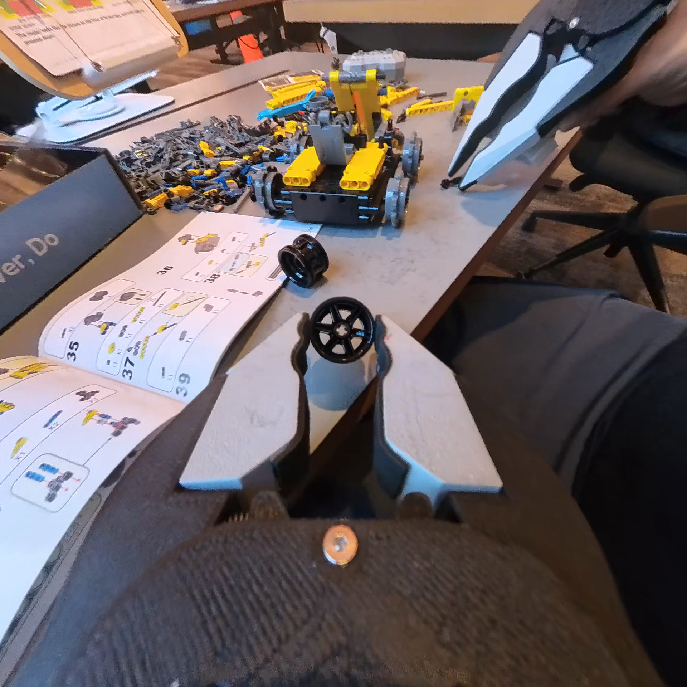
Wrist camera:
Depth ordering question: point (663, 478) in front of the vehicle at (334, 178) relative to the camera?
Yes
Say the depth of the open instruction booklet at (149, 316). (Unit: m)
0.183m
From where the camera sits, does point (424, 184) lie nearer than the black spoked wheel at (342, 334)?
No
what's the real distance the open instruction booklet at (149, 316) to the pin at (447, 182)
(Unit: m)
0.276m
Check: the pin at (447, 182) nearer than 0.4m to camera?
Yes
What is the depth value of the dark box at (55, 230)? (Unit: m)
0.219m
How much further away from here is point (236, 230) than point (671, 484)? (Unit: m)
0.109m
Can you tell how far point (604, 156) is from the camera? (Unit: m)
0.784m
